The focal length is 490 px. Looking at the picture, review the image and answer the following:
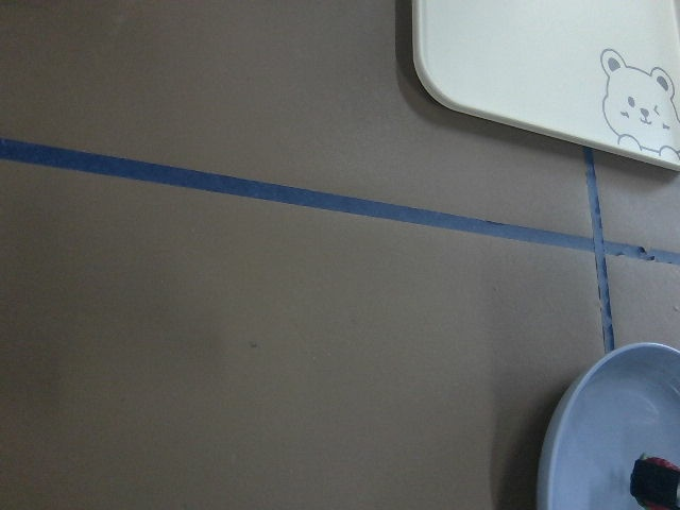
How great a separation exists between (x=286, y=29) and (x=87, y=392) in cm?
22.4

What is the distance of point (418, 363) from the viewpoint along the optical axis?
283mm

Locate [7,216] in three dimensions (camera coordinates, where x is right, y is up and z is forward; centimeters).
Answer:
(-14.6, 1.8, 21.6)

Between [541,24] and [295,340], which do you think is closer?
[295,340]

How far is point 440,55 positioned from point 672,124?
0.240m

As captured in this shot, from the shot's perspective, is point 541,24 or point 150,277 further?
point 541,24

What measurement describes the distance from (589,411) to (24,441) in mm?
315

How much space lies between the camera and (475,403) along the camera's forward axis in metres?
0.293

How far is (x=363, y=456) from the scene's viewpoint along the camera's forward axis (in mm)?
259

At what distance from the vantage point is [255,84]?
0.912 ft

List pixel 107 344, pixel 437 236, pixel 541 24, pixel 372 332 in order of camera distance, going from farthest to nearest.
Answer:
pixel 541 24 > pixel 437 236 > pixel 372 332 > pixel 107 344

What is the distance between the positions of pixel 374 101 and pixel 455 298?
0.132m

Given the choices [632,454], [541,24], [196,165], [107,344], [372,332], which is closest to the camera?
[107,344]

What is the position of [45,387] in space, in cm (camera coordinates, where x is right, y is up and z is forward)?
(-12.5, -5.5, 20.8)

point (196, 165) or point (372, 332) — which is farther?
point (372, 332)

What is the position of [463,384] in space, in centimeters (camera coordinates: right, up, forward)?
(7.3, -7.5, 29.3)

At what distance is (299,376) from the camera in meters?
0.254

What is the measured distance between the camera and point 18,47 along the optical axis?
0.232m

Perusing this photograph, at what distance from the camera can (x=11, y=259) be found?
213 millimetres

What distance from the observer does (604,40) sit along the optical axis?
0.410 meters

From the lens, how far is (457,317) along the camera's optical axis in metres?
0.301

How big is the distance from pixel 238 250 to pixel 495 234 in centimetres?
17.2

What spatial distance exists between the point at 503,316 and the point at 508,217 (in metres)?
0.068
